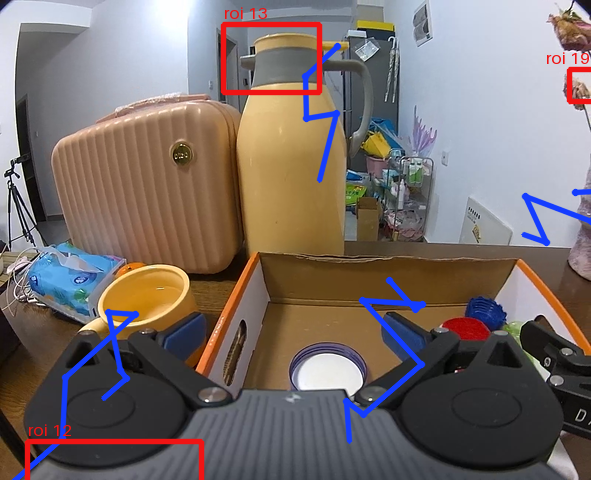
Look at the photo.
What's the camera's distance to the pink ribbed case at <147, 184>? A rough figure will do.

0.30 m.

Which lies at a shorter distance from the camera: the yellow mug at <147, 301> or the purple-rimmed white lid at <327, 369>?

The purple-rimmed white lid.

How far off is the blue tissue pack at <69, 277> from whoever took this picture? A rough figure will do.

0.26 m.

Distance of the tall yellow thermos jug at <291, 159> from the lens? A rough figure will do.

0.29 m.

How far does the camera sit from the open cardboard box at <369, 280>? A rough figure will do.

0.30 m.

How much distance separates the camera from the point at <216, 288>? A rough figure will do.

0.36 m.

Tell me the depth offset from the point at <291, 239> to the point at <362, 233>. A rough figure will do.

1.68 m.

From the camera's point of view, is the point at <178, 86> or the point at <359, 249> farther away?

The point at <178, 86>.

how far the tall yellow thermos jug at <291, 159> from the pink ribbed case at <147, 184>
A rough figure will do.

0.18 m.

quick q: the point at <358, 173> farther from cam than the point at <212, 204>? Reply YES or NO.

YES.

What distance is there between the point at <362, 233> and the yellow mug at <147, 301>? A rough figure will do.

1.88 m.

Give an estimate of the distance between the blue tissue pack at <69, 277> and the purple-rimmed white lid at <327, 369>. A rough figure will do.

0.32 m.

